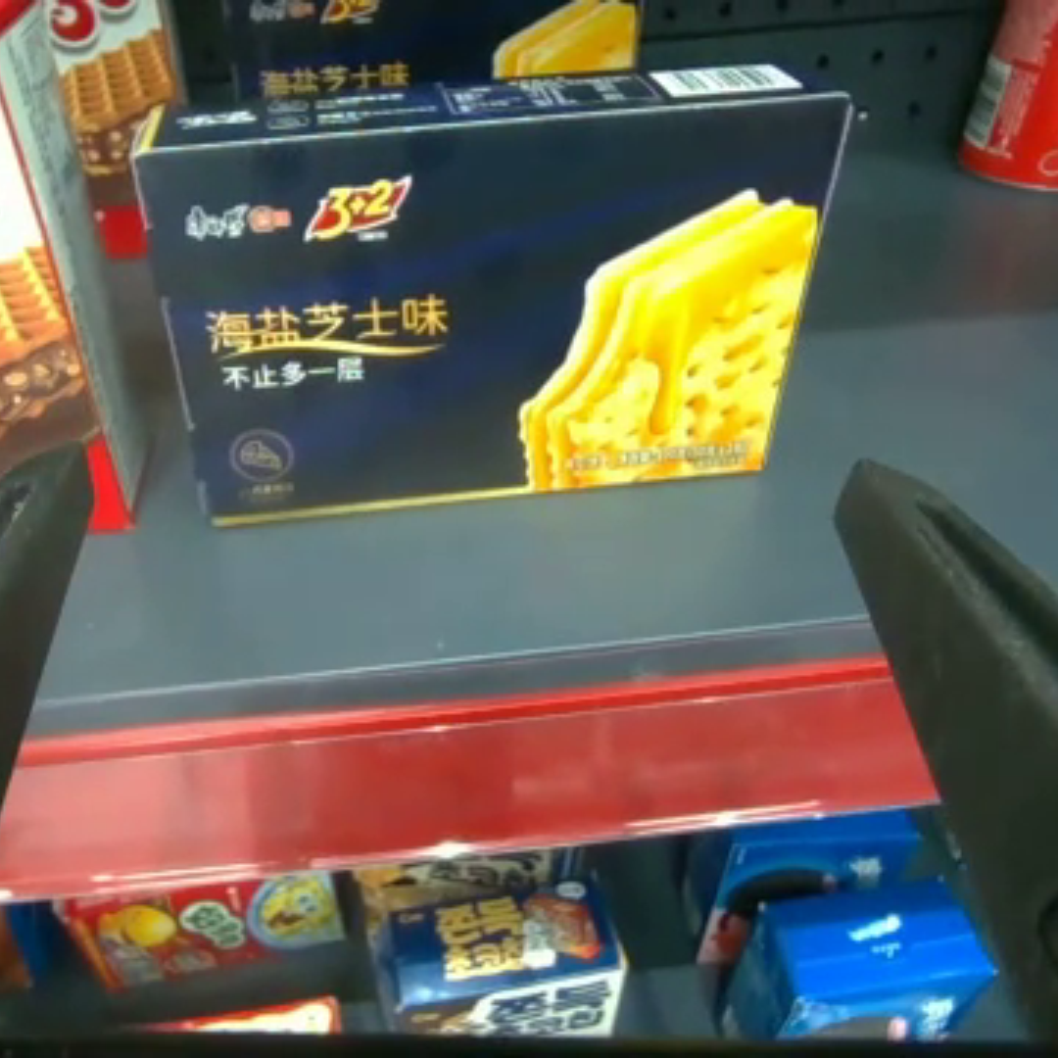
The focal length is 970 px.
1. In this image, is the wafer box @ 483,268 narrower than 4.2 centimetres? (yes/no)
no
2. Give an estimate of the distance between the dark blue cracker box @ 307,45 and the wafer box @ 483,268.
distance from the dark blue cracker box @ 307,45 to the wafer box @ 483,268 is roughly 18.7 centimetres
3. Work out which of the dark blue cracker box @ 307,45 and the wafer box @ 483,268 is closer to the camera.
Depth-wise, of the dark blue cracker box @ 307,45 and the wafer box @ 483,268, the nearer is the wafer box.
